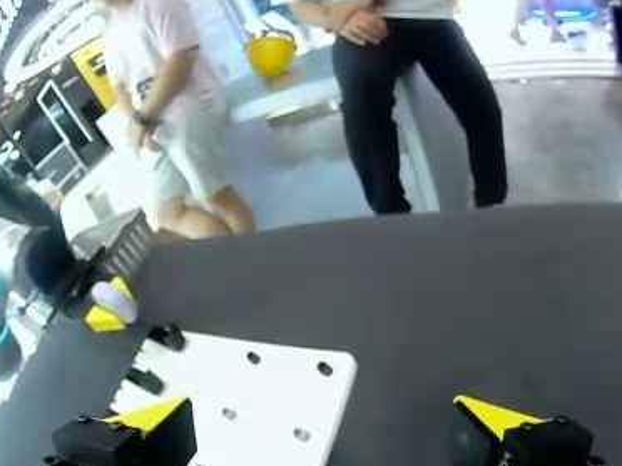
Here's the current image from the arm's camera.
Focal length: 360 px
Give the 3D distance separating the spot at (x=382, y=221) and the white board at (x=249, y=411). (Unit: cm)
25.3 cm.
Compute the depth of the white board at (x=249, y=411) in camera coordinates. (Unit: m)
0.282 m.
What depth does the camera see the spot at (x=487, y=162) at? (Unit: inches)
41.7 in.
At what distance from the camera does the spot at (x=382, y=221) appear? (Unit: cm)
40.7 cm.
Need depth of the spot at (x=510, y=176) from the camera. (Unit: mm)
1349 mm.
